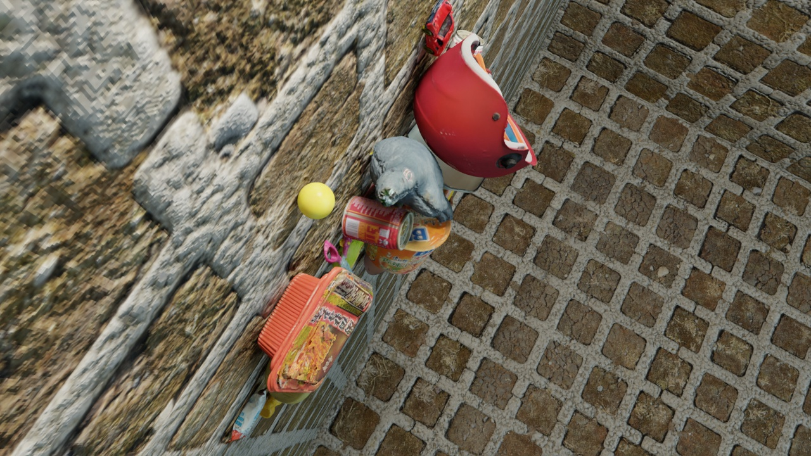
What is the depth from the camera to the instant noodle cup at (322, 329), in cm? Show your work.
Opposite edges: (345, 269), (269, 391)
True size across the line of sight ≈ 20.4 cm
Size in the image = sqrt((345 - 269)^2 + (391 - 269)^2) = 144 px
Focal length ≈ 580 px
Depth = focal length * true size / size in the image = 580 * 20.4 / 144 = 82.2 cm
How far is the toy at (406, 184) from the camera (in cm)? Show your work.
Opposite edges: (375, 143), (452, 218)
True size across the line of sight ≈ 15.8 cm
Size in the image = sqrt((452 - 375)^2 + (218 - 143)^2) = 107 px
Depth = focal length * true size / size in the image = 580 * 15.8 / 107 = 85.6 cm
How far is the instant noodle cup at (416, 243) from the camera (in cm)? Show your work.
Opposite edges: (367, 272), (450, 221)
True size across the line of sight ≈ 17.9 cm
Size in the image = sqrt((450 - 367)^2 + (272 - 221)^2) = 97 px
Depth = focal length * true size / size in the image = 580 * 17.9 / 97 = 107.0 cm
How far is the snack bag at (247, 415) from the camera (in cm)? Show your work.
Opposite edges: (264, 390), (231, 441)
True size across the line of sight ≈ 9.9 cm
Size in the image = sqrt((264 - 231)^2 + (441 - 390)^2) = 61 px
Depth = focal length * true size / size in the image = 580 * 9.9 / 61 = 94.1 cm
